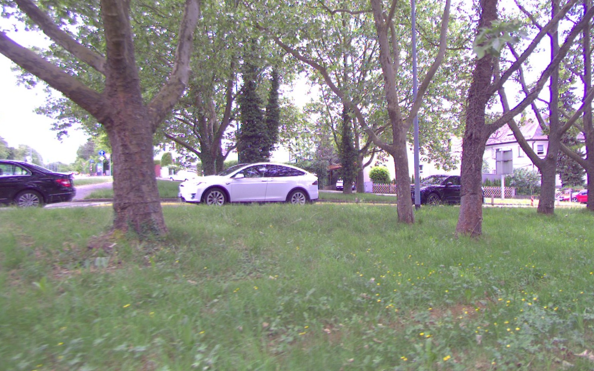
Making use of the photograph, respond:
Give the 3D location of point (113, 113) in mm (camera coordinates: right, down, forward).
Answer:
(-2777, -1048, 6126)

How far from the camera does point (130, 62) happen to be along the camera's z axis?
6.28 m

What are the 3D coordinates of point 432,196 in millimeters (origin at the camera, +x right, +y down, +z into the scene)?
(6035, 448, 17198)

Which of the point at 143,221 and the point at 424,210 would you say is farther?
the point at 424,210

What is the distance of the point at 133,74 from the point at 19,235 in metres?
2.98

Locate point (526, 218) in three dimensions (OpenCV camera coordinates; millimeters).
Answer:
(6745, 941, 11166)

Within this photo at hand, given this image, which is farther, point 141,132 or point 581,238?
point 581,238

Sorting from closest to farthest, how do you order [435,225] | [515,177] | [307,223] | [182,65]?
[182,65] < [307,223] < [435,225] < [515,177]

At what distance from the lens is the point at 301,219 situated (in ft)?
29.2

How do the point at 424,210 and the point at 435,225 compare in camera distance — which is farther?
the point at 424,210

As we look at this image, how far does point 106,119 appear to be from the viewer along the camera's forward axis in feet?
20.1

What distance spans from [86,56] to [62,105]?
50.0 ft

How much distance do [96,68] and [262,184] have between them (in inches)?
300

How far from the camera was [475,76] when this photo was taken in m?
7.89

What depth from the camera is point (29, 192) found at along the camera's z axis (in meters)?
11.1

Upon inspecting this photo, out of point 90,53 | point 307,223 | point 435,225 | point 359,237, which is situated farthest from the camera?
point 435,225

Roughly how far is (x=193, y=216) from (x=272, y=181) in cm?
521

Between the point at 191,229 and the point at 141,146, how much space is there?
5.04 ft

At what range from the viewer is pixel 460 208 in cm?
808

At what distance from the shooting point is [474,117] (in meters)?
7.95

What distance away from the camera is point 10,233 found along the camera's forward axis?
239 inches

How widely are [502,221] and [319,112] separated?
29802 mm

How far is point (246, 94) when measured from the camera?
2854 centimetres
